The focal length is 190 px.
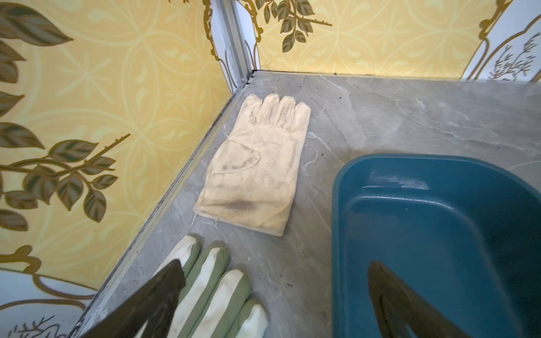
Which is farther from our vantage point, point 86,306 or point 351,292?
point 86,306

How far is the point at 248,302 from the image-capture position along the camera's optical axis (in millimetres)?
186

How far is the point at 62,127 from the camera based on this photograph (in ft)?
0.705

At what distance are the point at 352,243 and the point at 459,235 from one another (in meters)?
0.114

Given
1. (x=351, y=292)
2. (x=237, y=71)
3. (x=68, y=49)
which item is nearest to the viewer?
(x=351, y=292)

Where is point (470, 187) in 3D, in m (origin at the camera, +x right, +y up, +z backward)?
(0.203, -0.023, -0.193)

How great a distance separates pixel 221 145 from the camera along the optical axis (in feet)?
1.065

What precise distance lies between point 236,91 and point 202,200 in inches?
11.73

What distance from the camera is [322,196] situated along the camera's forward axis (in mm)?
253

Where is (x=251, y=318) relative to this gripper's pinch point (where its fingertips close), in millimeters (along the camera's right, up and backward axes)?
(-20, -86, -82)

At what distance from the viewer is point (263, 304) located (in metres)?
0.193

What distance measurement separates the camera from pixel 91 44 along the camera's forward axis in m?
0.227

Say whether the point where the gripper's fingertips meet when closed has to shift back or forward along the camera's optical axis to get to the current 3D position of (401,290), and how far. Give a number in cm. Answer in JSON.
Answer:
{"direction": "back", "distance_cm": 2.1}

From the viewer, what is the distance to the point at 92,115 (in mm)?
238

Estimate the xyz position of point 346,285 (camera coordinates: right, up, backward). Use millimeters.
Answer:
(74, -114, -188)

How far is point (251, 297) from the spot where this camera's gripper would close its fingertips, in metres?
0.133

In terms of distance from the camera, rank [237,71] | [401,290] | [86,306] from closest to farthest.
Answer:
1. [401,290]
2. [86,306]
3. [237,71]

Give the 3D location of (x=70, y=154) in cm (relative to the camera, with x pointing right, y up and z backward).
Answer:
(-24.0, 1.0, -22.4)

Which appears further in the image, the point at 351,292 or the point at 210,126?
the point at 210,126

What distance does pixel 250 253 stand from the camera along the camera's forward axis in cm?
22.4

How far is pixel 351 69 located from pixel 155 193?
18.38 inches

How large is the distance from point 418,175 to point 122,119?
38.6 centimetres

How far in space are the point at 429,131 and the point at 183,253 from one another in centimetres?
38.3

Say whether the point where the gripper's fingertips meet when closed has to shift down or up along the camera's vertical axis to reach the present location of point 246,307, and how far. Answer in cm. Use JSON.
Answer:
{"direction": "down", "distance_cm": 8.0}

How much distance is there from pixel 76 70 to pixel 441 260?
44.6cm

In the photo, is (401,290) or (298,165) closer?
(401,290)

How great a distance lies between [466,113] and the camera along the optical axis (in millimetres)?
299
